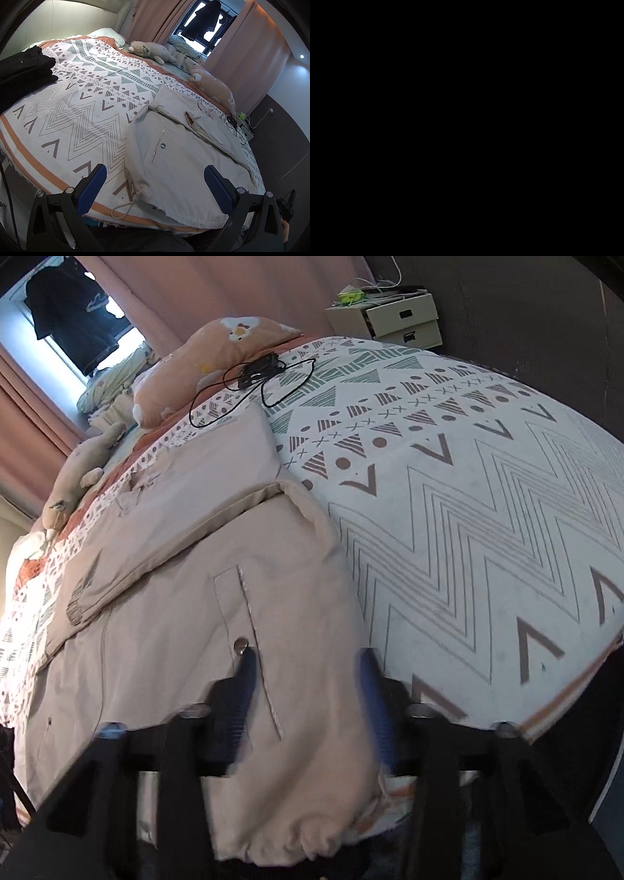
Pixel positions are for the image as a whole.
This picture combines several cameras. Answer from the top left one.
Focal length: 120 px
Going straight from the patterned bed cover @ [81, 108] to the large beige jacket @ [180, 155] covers two hundred eighty-eight millimetres.
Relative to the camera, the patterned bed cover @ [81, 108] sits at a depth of two hundred fifty-eight millimetres.
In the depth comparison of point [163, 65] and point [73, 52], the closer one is point [73, 52].
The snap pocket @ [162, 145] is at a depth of three hundred nine millimetres.
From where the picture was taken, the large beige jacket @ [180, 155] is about three hundred fifteen millimetres away.
